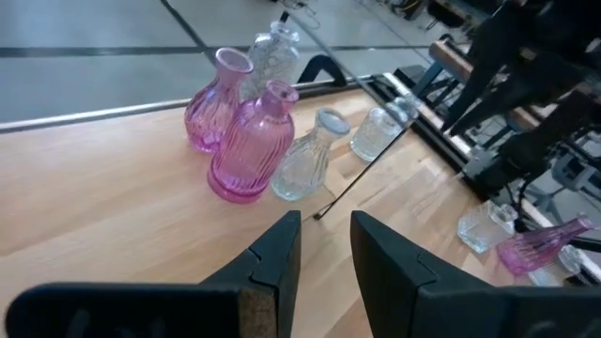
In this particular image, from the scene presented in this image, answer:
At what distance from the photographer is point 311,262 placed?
37.1cm

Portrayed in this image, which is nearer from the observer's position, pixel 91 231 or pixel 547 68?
pixel 547 68

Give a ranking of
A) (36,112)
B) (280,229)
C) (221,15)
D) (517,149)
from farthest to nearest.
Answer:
(221,15)
(36,112)
(517,149)
(280,229)

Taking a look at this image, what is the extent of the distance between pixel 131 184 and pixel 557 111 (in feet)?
2.117

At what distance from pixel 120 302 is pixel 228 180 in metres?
0.280

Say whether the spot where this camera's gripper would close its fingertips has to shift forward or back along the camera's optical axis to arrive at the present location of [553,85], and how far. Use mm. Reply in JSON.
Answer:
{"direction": "forward", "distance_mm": 88}

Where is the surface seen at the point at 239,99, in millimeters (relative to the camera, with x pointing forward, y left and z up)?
(308, 63, 73)

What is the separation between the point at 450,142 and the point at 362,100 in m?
0.245

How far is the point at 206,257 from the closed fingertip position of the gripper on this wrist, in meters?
0.196

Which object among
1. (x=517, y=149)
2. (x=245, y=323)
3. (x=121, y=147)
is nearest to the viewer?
(x=245, y=323)

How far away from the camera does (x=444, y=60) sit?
1.541 m

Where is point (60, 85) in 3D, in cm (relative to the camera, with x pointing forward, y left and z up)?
(138.9, 111.5, 39.7)

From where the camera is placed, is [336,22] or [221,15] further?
[336,22]

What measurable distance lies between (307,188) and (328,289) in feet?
0.415

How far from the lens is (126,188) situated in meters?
0.276

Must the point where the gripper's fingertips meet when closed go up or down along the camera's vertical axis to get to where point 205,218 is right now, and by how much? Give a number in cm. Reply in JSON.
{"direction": "down", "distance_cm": 2.6}

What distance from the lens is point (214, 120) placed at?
0.999 feet

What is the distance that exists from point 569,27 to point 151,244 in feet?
1.121

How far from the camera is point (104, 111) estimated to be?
352 millimetres

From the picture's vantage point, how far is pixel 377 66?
3413mm

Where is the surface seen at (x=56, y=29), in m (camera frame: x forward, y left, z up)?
(1.596, 1.300, 0.754)

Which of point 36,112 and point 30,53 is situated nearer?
point 36,112

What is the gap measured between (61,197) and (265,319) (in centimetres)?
27.6

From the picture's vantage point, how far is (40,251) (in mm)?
217

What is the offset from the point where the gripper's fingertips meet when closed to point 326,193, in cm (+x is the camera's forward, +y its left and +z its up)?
(28.2, -2.1, -0.9)

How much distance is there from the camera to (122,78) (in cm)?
159.9

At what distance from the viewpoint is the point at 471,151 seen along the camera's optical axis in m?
0.799
